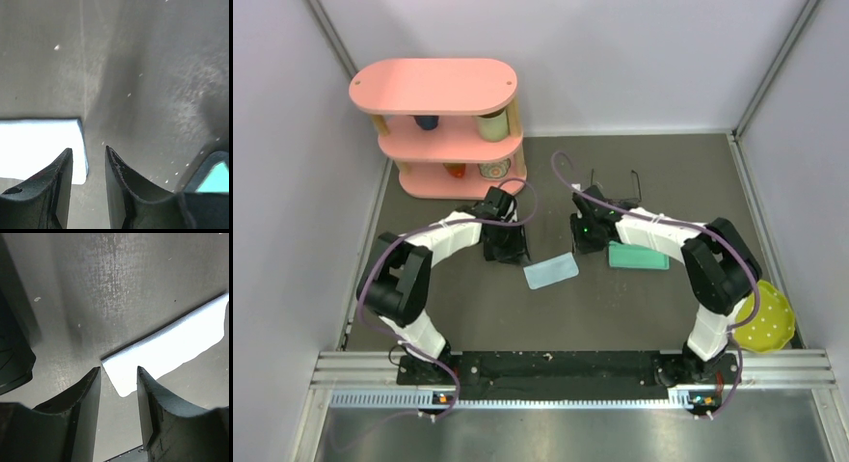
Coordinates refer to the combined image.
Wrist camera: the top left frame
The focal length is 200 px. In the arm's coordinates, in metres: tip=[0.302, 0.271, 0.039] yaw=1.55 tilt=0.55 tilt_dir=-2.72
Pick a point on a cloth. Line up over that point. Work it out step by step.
Cloth: pixel (17, 143)
Spot straight below the gripper: (96, 137)
Gap right in the image ≈ -0.078 m
Gap up in the image ≈ -0.016 m
Image right, in the arm's axes = (cos(yaw), sin(yaw)) = (cos(1.55), sin(1.55)) = (0.021, 1.000)
Image up, in the arm's axes = (-sin(yaw), cos(yaw)) = (-1.000, 0.021)
Move = gap right × image right + gap up × image up = -0.078 × (0.021, 1.000) + (-0.016) × (-1.000, 0.021) = (0.014, -0.078) m
Goal = tip + move = (0.302, 0.271) + (0.014, -0.078) = (0.316, 0.193) m
Distance to move = √(0.014² + (-0.078)²) = 0.079 m
Lined up before moving (within 0.02 m)? 0.079 ≥ 0.02, so no
